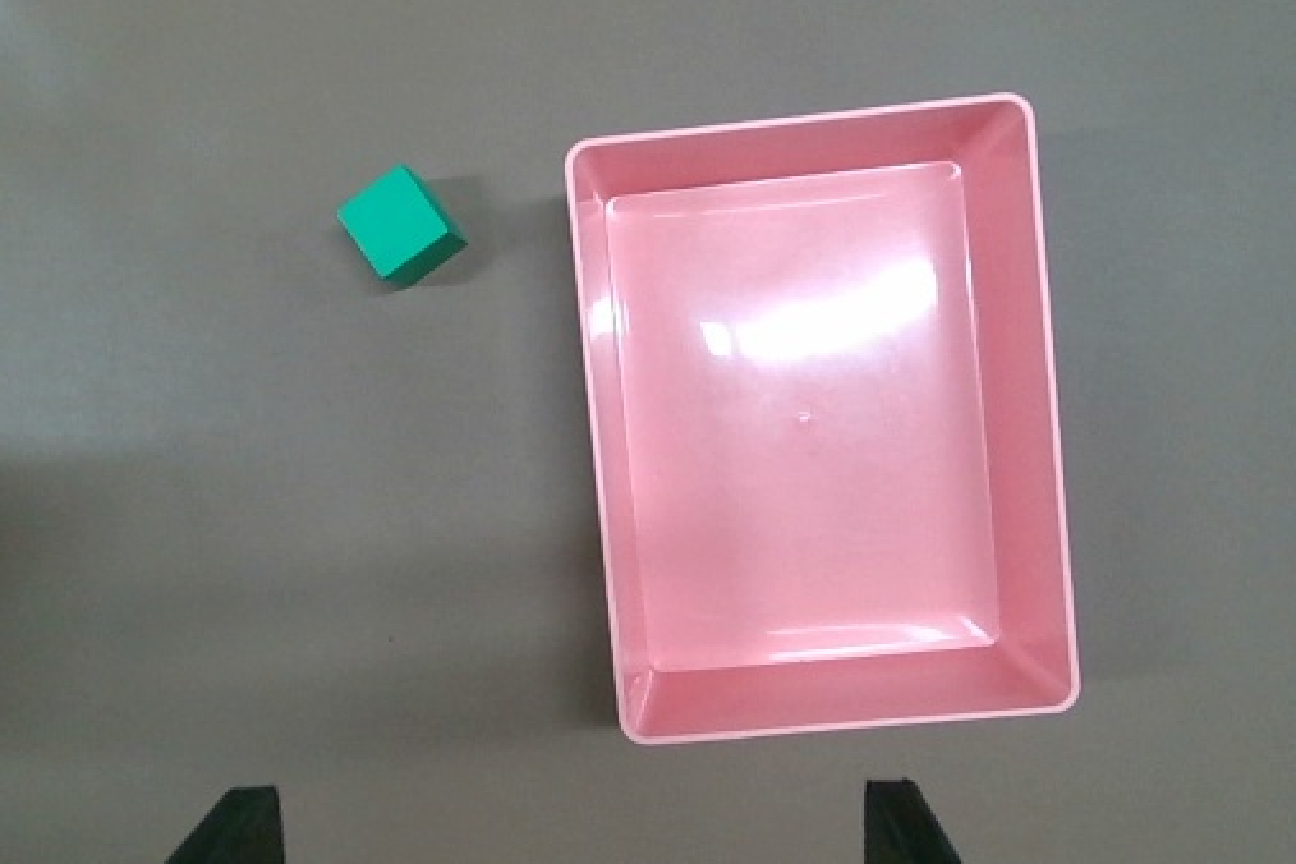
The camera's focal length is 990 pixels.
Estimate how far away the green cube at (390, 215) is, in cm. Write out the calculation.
Actual size ~ 6.0 cm
Opposite edges: (368, 184), (430, 269)
Size in the image = sqrt((430 - 368)**2 + (269 - 184)**2) = 105 px
Depth = focal length * actual size / size in the image = 990 * 6.0 / 105 = 56.6 cm
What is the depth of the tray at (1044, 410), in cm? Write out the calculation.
Actual size ~ 32.5 cm
Opposite edges: (797, 118), (849, 726)
Size in the image = sqrt((849 - 797)**2 + (726 - 118)**2) = 610 px
Depth = focal length * actual size / size in the image = 990 * 32.5 / 610 = 52.7 cm
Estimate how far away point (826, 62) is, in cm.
59.7
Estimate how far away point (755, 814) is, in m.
0.62
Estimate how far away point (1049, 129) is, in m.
0.59
